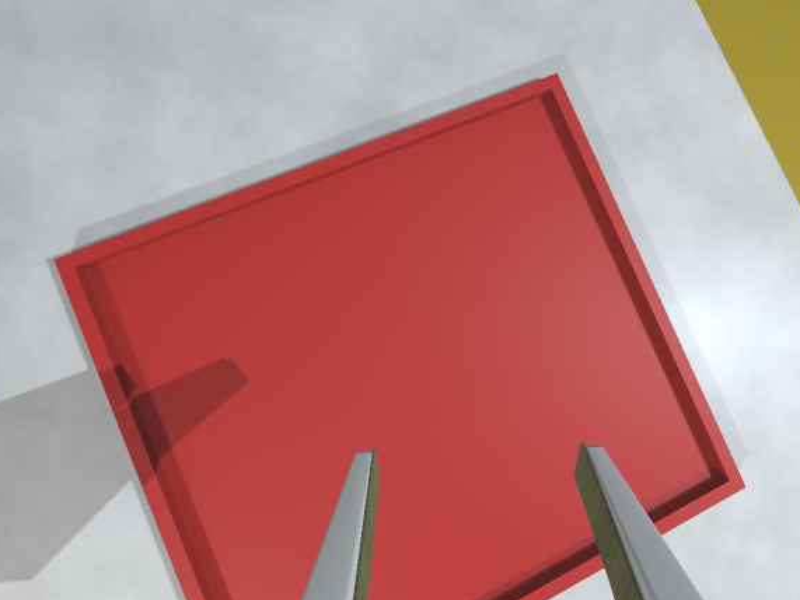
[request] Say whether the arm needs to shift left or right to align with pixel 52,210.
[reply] left
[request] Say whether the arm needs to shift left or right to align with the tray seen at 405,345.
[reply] left
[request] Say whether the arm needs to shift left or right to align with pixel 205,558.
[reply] left
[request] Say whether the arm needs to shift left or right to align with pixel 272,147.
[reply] left
